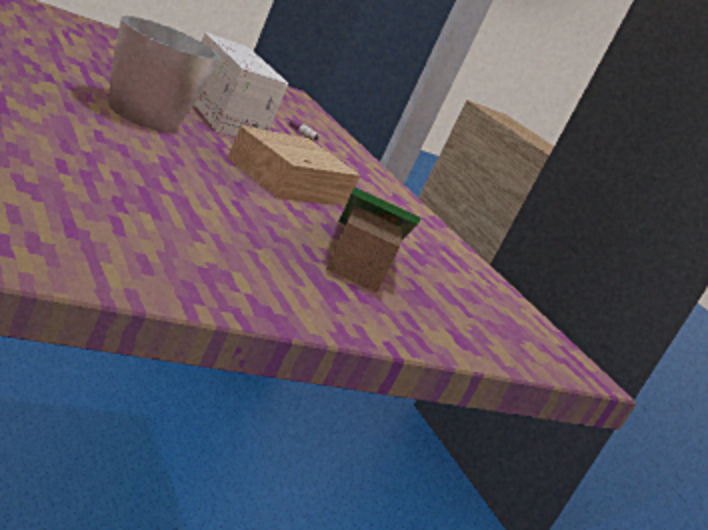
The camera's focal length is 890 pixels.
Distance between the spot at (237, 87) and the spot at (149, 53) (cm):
12.9
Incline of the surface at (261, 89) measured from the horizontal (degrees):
89
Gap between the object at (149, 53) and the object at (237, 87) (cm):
3.9
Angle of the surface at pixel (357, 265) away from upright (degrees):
0
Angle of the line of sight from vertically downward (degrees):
71
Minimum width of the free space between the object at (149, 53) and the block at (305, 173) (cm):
5.0
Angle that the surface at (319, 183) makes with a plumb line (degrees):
0
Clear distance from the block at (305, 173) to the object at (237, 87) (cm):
5.1
